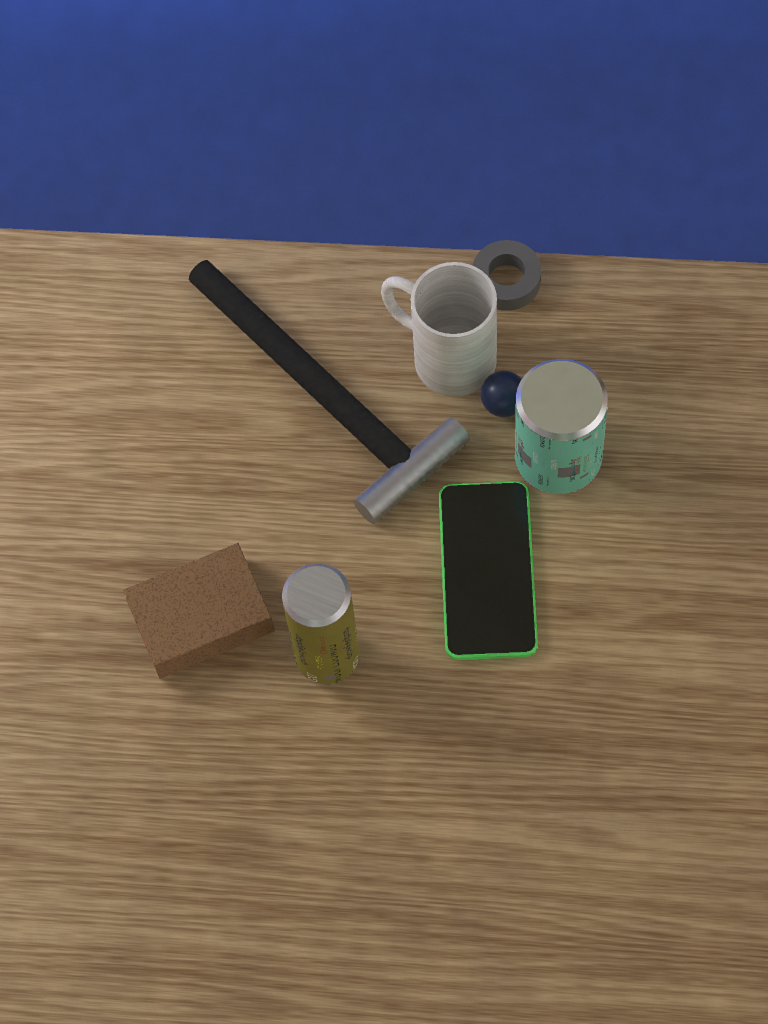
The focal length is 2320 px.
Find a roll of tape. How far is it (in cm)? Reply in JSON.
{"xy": [515, 259], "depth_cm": 203.7}
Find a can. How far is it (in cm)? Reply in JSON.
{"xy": [321, 623], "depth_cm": 177.4}
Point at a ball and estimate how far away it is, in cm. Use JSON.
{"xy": [500, 393], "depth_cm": 195.5}
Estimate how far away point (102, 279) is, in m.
2.061
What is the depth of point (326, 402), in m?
1.978
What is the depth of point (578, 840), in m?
1.830
